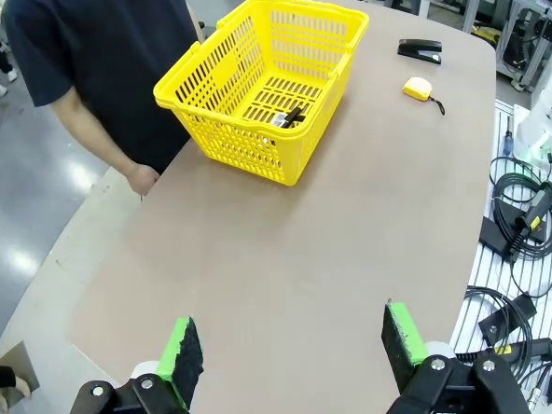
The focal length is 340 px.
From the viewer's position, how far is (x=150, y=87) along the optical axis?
2.245 ft

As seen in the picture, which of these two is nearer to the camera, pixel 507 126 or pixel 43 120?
pixel 507 126

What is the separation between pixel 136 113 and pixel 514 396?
0.80m

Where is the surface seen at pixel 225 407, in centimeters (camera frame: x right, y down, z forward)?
(-7.3, 29.5, 43.1)

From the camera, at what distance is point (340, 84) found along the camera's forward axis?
22.78 inches

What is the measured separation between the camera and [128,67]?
61.7cm

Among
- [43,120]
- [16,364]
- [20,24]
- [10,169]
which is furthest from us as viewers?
[43,120]

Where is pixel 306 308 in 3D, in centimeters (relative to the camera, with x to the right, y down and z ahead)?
(4.6, 15.3, 49.6)

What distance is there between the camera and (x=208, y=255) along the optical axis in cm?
55.1

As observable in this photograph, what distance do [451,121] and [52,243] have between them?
1.99 metres

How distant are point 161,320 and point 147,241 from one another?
0.15 metres

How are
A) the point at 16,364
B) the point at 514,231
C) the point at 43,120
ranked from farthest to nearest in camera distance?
the point at 43,120, the point at 16,364, the point at 514,231

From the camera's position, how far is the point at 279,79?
73.6cm

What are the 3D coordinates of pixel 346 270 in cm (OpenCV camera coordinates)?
(11.1, 10.0, 51.9)

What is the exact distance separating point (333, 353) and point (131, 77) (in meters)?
0.66

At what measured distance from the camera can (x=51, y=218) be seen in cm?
173.7

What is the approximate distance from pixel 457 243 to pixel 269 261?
325 mm

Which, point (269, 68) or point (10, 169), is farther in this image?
point (10, 169)

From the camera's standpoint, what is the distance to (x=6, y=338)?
1.34 m

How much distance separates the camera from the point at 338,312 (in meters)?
0.49

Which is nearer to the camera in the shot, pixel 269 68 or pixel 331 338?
pixel 331 338

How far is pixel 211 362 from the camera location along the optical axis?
0.47 metres

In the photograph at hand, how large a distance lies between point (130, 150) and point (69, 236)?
3.960 ft
